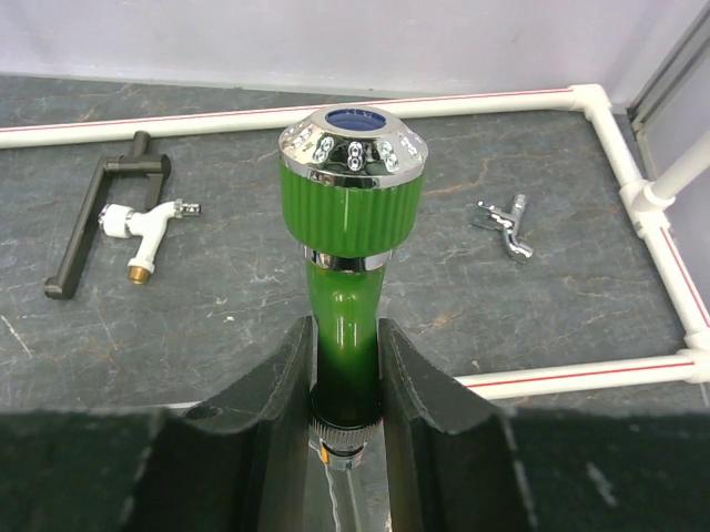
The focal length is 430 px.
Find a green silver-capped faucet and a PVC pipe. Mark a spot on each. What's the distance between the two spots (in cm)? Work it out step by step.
Green silver-capped faucet: at (353, 161), depth ≈ 9.3 cm
PVC pipe: at (693, 161), depth ≈ 42.9 cm
Gap in the image plane ≈ 35.2 cm
Depth gap = 42.9 − 9.3 = 33.6 cm
Total distance = √(gap in the image plane² + depth gap²) = √(35.2² + 33.6²) = 48.7 cm
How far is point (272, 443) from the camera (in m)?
0.06
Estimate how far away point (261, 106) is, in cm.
61.6
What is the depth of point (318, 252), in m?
0.11
